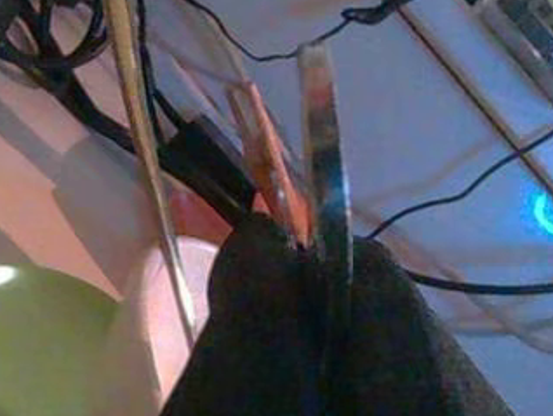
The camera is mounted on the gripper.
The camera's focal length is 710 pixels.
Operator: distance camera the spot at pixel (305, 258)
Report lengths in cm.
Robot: 8.5 cm
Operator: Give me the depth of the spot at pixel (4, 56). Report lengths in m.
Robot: 0.353 m
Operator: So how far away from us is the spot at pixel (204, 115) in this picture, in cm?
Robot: 54.3 cm
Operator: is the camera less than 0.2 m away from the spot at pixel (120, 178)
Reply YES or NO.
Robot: NO
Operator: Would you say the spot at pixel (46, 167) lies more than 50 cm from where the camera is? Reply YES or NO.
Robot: NO
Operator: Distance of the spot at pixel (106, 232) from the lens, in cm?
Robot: 33.4 cm
